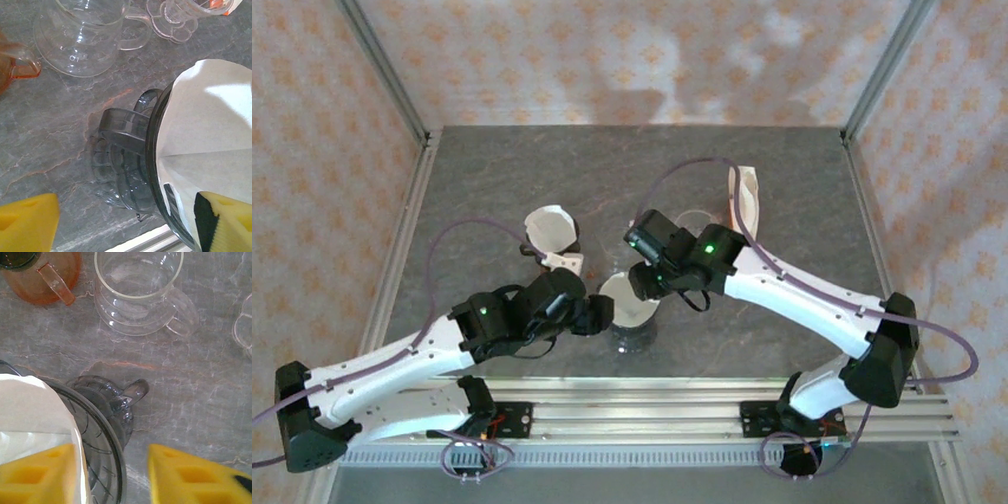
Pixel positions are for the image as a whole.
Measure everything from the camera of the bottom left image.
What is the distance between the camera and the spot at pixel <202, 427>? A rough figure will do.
270mm.
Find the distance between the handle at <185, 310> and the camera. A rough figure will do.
271mm.
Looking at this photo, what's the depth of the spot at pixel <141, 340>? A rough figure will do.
273mm.
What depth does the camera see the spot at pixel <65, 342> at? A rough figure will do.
277mm.
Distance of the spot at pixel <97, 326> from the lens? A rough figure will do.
275mm.
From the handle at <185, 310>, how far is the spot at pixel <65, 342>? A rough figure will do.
164mm.
